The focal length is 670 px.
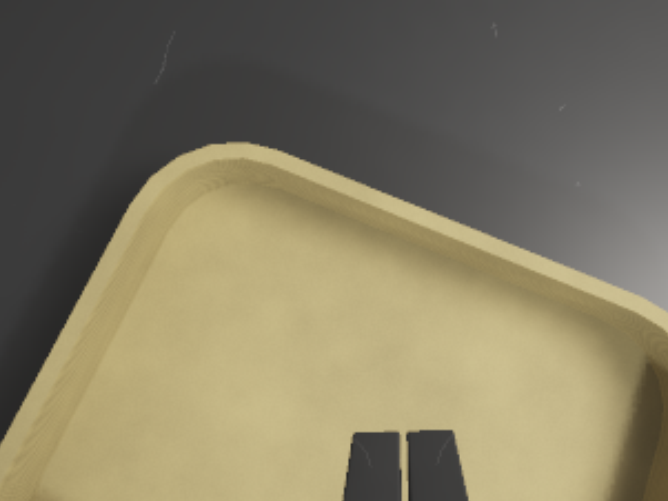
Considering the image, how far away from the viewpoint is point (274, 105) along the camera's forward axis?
0.285 m

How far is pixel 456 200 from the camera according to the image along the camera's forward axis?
0.274 m

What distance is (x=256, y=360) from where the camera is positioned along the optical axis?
0.262 meters

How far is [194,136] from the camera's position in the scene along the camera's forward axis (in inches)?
11.15

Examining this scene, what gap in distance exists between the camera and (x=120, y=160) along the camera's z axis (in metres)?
0.282

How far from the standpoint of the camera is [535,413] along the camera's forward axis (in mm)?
254

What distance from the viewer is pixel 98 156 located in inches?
11.14
